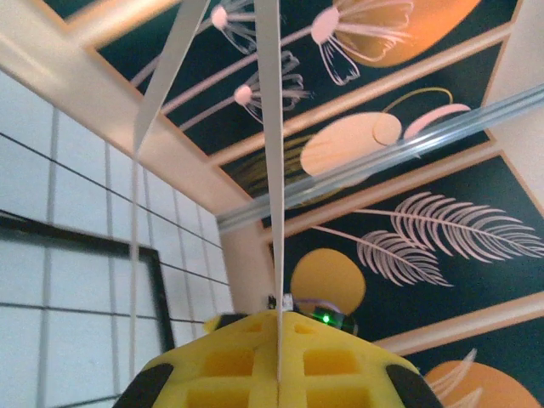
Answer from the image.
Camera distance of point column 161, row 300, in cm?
55.4 centimeters, roughly.
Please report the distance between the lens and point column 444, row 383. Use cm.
Depth: 67.5 centimeters.
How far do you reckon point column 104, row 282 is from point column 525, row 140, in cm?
I'd say 92.7 centimeters.
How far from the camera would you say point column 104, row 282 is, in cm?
The camera is 45.6 centimeters from point column 104, row 282.
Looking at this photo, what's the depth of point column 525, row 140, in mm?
That's 783 millimeters.
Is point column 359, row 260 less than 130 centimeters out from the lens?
yes
